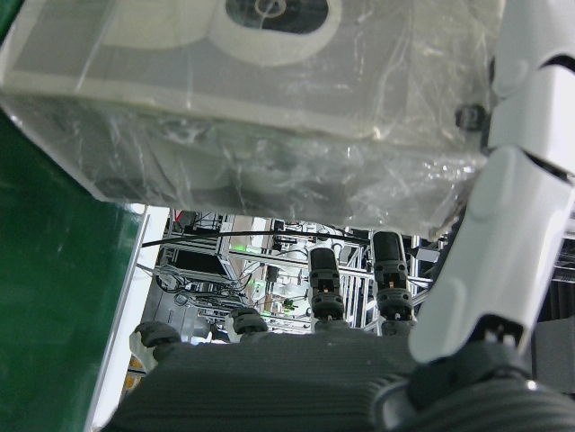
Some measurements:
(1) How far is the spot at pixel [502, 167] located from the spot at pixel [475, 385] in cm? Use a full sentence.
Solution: Measured in 3D, the distance from the spot at pixel [502, 167] to the spot at pixel [475, 385] is 5.6 cm.
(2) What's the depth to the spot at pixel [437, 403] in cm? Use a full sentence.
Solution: In this image, the depth of the spot at pixel [437, 403] is roughly 9.8 cm.
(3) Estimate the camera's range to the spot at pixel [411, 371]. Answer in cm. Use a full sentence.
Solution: In this image, the depth of the spot at pixel [411, 371] is roughly 12.1 cm.
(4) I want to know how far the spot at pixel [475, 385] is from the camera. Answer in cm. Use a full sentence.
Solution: The depth of the spot at pixel [475, 385] is 9.7 cm.
